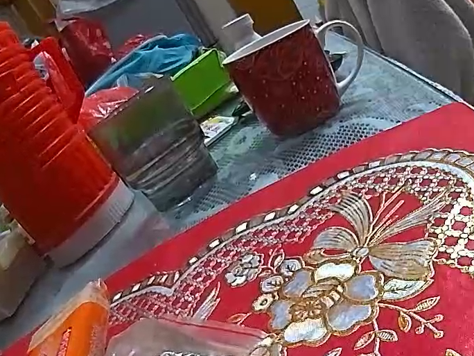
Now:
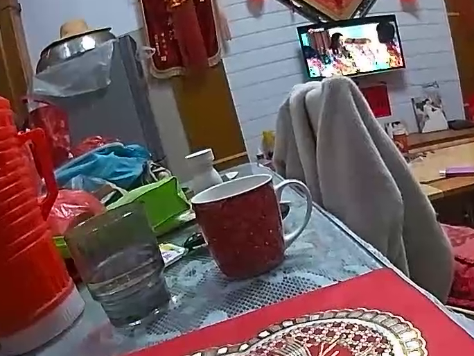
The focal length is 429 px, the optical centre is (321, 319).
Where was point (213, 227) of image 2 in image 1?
[251, 85]
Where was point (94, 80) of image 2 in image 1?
out of view
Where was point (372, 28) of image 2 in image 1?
out of view
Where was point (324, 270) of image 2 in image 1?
[386, 113]
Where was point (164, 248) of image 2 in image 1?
[212, 121]
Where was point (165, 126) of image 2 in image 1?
[212, 12]
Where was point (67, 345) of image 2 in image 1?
[117, 242]
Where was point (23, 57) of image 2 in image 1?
out of view
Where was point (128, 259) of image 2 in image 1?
[164, 138]
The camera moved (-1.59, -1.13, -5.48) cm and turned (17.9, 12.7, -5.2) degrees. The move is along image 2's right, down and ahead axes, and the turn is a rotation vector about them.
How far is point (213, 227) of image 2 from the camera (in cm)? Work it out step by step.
Same point in image 1: (251, 85)
Lens distortion: too large to triangulate
Depth by eye ≈ 40.3 cm
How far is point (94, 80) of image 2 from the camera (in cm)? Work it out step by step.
Same point in image 1: out of view, so can't triangulate
Depth by eye ≈ 162.3 cm
